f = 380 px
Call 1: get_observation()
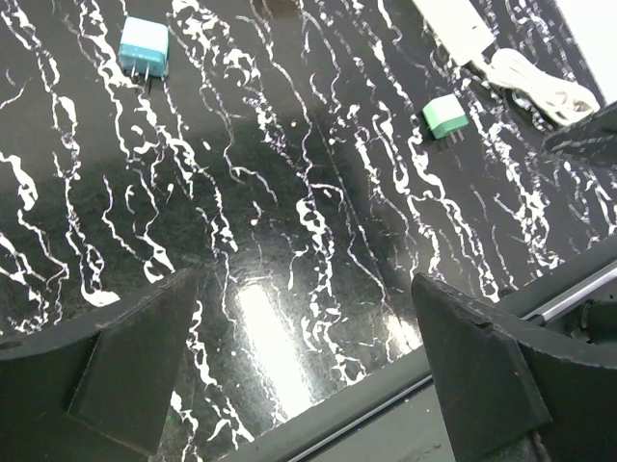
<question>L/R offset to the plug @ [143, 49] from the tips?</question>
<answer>left 16.4 cm</answer>
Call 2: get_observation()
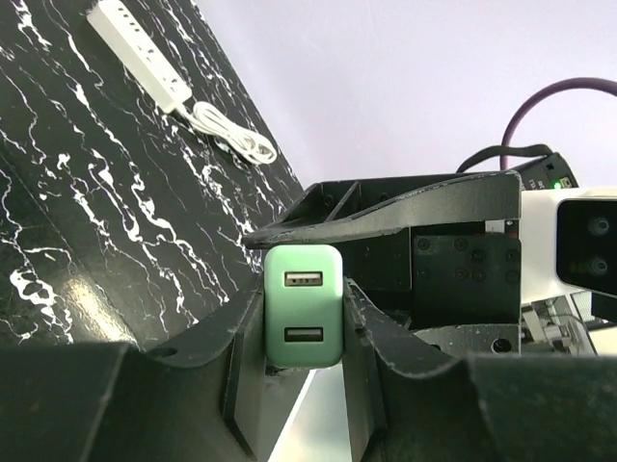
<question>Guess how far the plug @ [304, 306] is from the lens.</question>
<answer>12.5 cm</answer>
